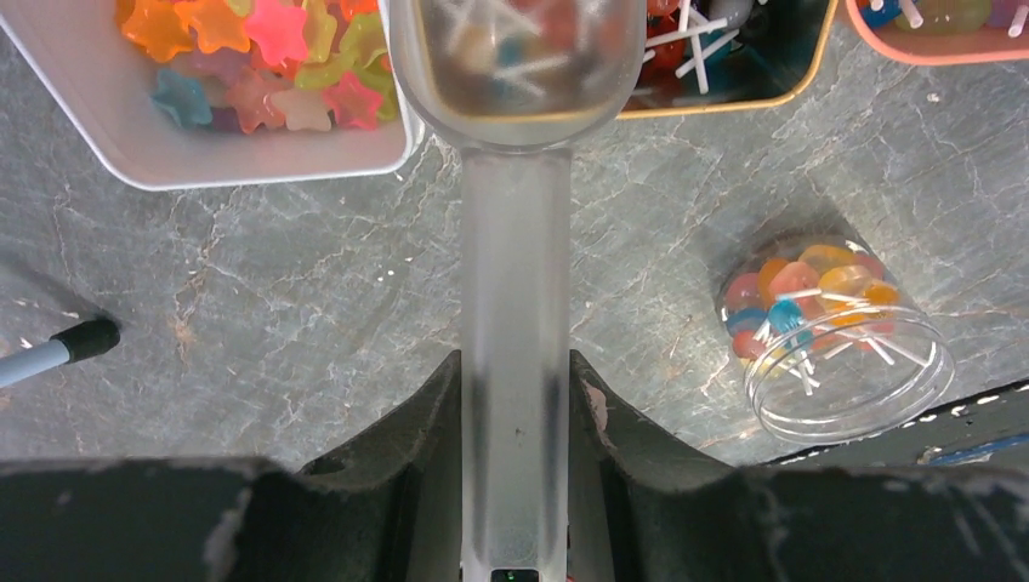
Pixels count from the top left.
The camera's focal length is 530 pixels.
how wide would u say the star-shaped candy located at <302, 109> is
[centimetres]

1.8 cm

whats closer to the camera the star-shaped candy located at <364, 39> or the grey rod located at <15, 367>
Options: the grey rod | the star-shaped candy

the star-shaped candy

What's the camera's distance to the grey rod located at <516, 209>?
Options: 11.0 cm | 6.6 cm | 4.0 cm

11.0 cm

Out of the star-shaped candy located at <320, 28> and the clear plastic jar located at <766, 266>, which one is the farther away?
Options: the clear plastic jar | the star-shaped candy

the clear plastic jar

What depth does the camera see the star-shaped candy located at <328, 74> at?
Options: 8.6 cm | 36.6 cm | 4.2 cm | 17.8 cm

17.8 cm

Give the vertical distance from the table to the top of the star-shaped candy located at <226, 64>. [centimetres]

2.2 cm

